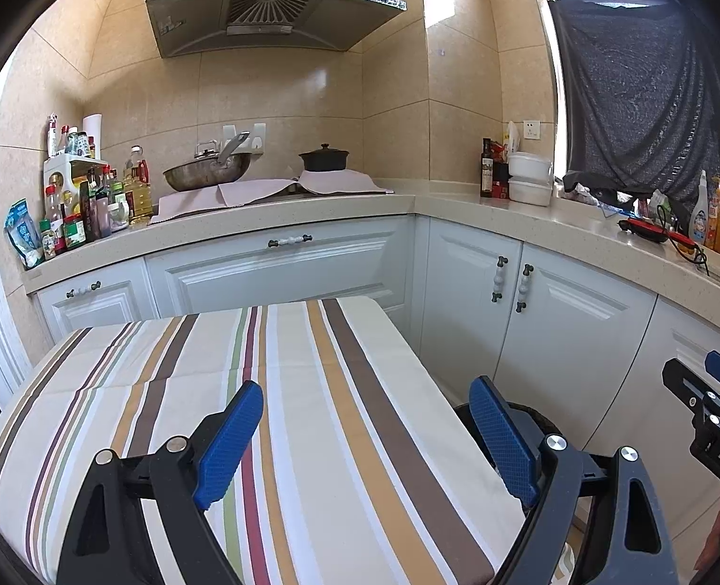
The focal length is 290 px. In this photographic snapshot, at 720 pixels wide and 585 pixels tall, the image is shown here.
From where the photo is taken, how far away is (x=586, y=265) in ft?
1.478

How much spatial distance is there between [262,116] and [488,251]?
106.4 cm

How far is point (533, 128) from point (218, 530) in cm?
144.2

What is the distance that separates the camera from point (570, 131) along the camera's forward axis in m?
0.836

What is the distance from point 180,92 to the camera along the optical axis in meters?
0.832

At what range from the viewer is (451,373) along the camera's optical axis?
91.4cm

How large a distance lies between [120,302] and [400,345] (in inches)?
27.20

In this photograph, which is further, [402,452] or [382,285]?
[382,285]

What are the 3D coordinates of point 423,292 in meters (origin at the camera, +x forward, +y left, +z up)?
(0.966, -0.215, 0.000)

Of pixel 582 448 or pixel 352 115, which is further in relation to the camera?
pixel 352 115

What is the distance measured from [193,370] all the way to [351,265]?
1.927ft

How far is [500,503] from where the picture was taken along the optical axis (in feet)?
0.585

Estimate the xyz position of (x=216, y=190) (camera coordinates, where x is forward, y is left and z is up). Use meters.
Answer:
(0.760, 0.430, 0.310)

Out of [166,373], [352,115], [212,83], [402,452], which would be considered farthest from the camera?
[352,115]

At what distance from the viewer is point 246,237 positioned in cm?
69.0

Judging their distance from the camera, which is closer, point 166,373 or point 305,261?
point 166,373

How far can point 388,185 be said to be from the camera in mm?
1202

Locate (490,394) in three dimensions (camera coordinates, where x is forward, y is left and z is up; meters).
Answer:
(0.096, -0.049, -0.038)

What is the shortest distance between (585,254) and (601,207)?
0.560 metres

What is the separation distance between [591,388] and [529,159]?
794mm

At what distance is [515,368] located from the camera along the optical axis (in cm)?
66.7

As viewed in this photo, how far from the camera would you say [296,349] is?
1.365 ft

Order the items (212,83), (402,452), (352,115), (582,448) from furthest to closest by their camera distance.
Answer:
(352,115)
(212,83)
(582,448)
(402,452)
